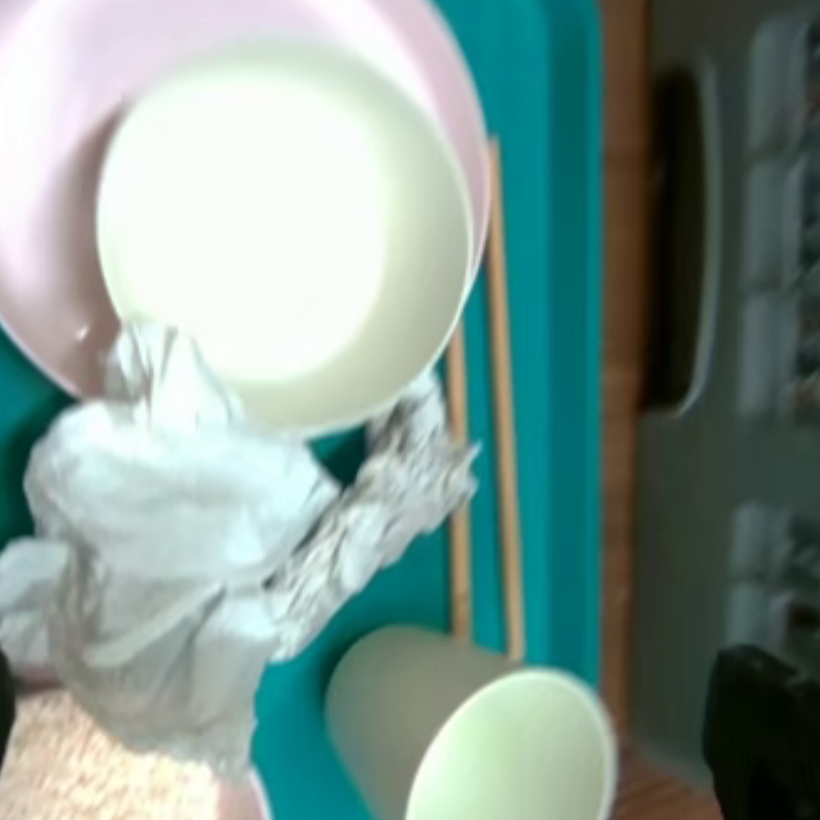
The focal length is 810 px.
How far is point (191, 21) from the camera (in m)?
0.267
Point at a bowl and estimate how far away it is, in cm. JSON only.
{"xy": [286, 219], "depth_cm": 28.5}
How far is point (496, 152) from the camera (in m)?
0.326
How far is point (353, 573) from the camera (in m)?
0.263
